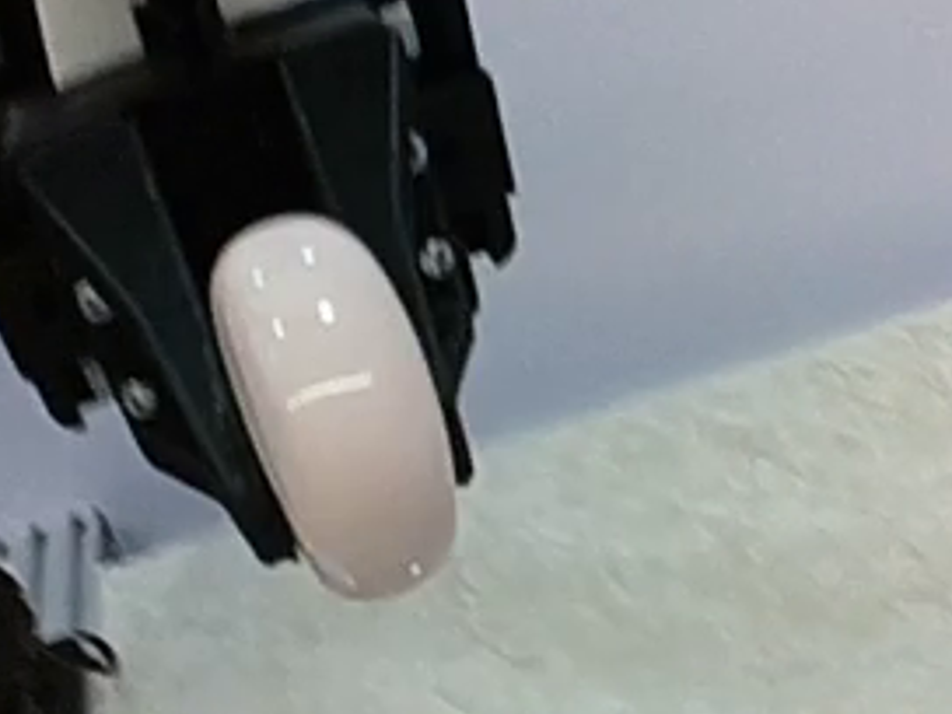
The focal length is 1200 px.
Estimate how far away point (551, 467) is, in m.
0.729
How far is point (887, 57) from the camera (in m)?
0.748
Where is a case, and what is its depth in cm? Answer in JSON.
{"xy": [334, 400], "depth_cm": 12.6}
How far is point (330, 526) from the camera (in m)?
0.130
